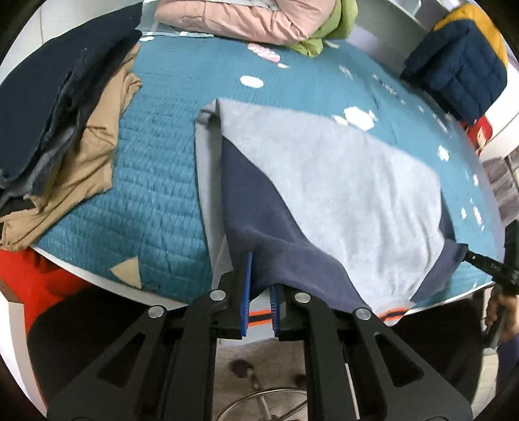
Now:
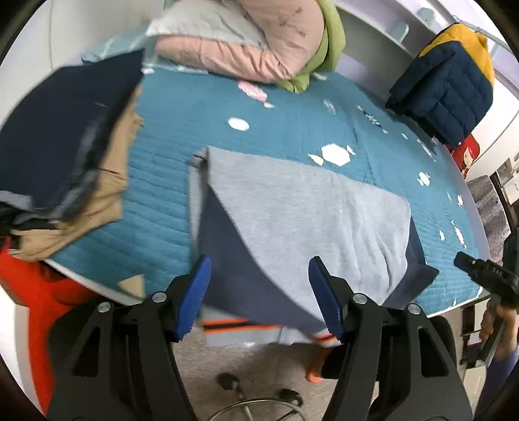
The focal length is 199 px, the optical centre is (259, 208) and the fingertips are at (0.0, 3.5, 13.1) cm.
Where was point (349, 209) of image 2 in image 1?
[386, 173]
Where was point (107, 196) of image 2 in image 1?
[92, 160]
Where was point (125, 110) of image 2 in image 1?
[116, 62]
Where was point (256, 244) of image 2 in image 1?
[294, 206]
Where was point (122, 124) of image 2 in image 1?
[113, 78]
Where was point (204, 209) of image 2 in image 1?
[214, 170]
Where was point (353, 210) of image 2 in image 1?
[390, 175]
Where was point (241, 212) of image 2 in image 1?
[270, 167]
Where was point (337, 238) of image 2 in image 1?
[376, 207]
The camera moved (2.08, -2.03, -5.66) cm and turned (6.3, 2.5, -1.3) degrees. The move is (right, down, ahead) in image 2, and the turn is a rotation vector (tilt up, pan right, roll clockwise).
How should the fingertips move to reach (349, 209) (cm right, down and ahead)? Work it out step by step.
Match in image 1: (386, 173)
Lens distortion: too large to triangulate
Depth by eye ≈ 31.6 cm
Right of the camera ≈ 15.4 cm
Down from the camera ≈ 0.1 cm
Offset = (right, down, depth) - fingertips = (15.4, 0.1, 31.6) - (0.0, 3.5, 13.1) = (15.4, -3.4, 18.5) cm
Between the fingers? no
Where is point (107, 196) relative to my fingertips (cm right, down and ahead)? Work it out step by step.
Match in image 1: (92, 160)
Lens distortion: too large to triangulate
Depth by eye ≈ 18.4 cm
Right of the camera ≈ -17.8 cm
Down from the camera ≈ -1.4 cm
Offset = (right, down, depth) - fingertips = (-17.8, -1.4, 18.4) - (0.0, 3.5, 13.1) = (-17.8, -4.9, 5.3) cm
Between the fingers? no
